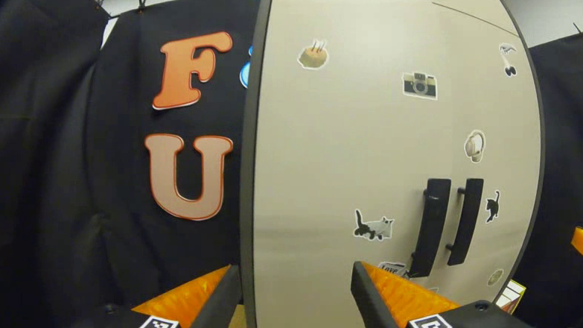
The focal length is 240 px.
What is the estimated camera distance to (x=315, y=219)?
326mm

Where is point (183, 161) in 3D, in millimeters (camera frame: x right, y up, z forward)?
(-370, 9, 756)

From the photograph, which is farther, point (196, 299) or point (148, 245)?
point (148, 245)

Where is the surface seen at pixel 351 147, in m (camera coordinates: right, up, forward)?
(0.083, 0.025, 0.322)

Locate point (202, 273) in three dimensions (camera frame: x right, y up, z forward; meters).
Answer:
(-0.341, -0.476, 0.782)

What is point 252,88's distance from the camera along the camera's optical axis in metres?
0.321

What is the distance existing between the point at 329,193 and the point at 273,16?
1.064ft

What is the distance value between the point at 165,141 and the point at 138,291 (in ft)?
2.353

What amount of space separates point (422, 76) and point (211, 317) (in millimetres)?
417

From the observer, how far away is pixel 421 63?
1.038 ft

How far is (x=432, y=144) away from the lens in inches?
12.65

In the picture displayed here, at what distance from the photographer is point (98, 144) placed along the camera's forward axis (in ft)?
2.185

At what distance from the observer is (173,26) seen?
2.467 ft

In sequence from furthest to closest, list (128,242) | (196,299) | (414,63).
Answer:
1. (128,242)
2. (414,63)
3. (196,299)

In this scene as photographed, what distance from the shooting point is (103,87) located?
674 millimetres

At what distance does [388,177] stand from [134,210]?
2.881 feet

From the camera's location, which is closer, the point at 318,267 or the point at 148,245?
the point at 318,267

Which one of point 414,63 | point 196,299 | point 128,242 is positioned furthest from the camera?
point 128,242

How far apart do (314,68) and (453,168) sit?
0.926 feet

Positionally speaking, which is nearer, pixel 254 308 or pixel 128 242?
pixel 254 308

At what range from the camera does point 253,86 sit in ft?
1.050

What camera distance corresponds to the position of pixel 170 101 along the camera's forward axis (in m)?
0.749

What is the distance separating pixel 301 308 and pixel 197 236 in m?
0.562
